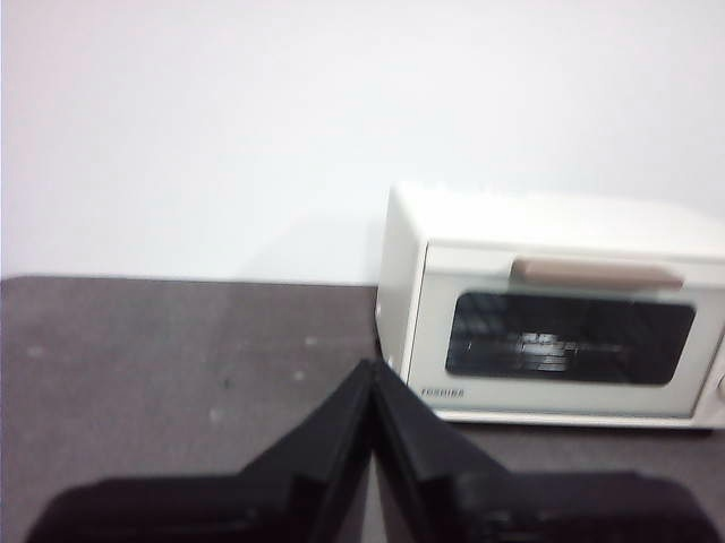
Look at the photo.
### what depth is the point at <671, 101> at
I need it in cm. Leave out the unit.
77.1

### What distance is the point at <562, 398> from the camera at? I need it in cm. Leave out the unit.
49.1

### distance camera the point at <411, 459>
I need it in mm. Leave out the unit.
82

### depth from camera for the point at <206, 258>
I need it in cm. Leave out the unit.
76.3

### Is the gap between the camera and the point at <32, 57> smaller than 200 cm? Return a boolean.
True

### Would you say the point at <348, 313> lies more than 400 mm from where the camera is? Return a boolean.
True

